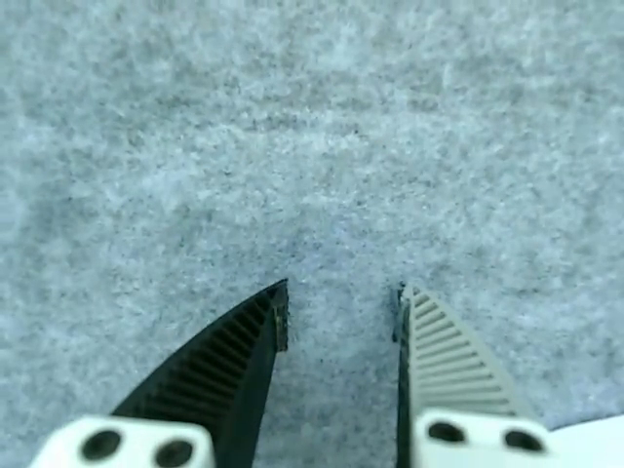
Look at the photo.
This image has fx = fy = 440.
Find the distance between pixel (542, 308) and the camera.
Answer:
14.3 cm.
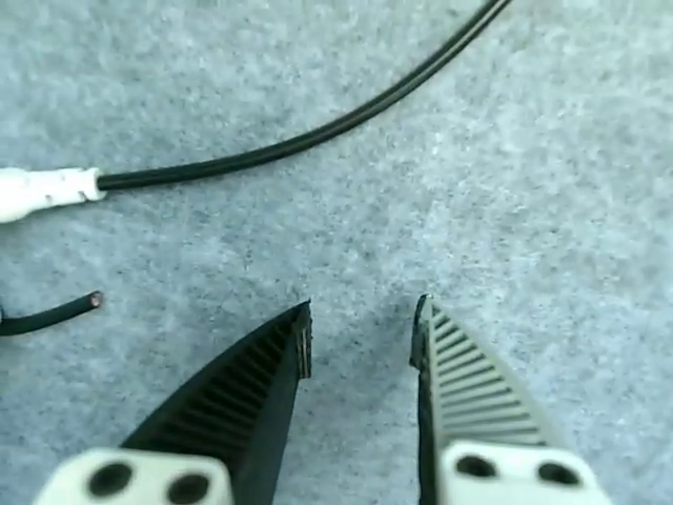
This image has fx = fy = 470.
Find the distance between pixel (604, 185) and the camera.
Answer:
11.6 cm.
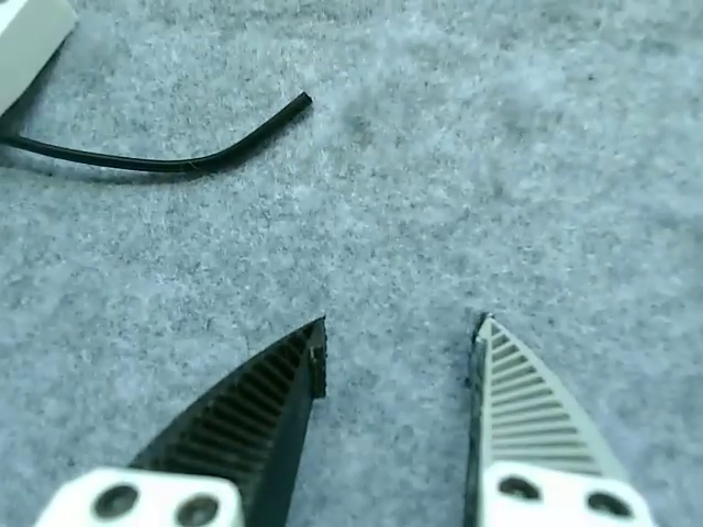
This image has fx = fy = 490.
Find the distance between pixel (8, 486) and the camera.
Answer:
14.8 cm.
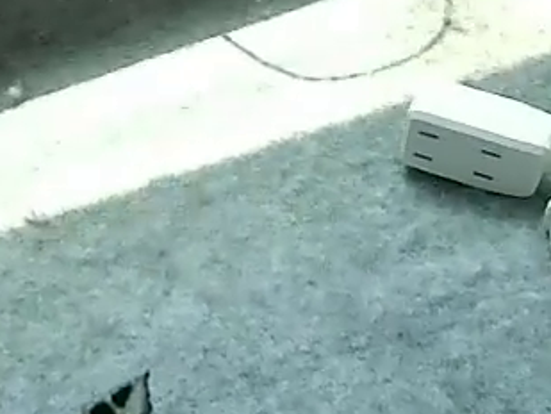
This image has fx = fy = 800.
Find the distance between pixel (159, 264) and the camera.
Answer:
29.1 cm.
